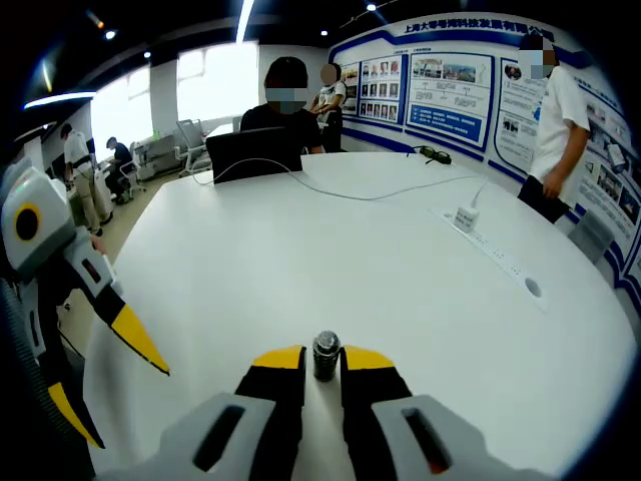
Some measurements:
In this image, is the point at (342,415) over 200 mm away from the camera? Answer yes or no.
No
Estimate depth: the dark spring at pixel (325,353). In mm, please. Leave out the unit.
101
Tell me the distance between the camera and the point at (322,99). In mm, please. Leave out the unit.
2028
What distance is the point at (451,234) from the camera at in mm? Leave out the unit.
295
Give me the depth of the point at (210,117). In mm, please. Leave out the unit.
3204
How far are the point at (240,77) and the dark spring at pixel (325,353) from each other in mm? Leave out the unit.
4760
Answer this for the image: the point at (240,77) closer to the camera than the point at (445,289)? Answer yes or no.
No
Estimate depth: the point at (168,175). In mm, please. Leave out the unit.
3158
